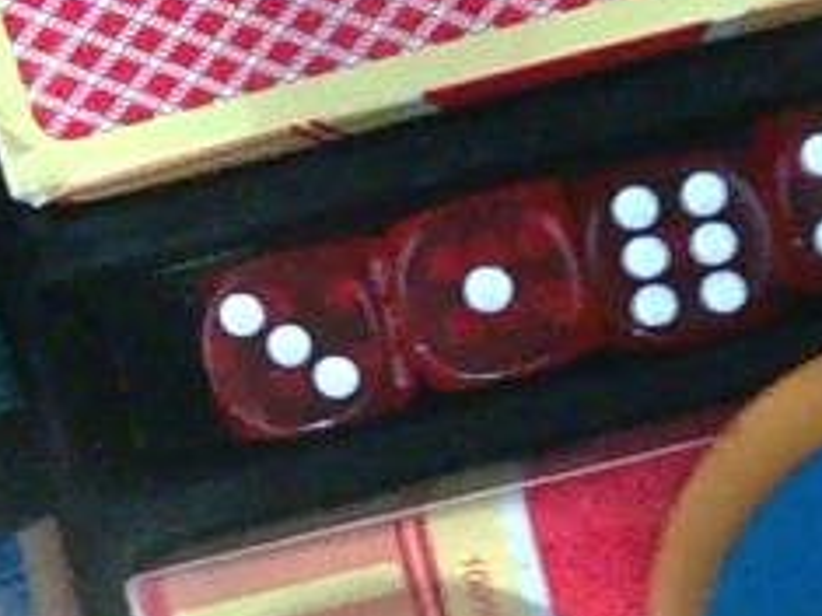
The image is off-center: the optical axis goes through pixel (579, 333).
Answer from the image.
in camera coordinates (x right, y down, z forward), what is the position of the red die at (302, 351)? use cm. -2.4, 0.2, 11.8
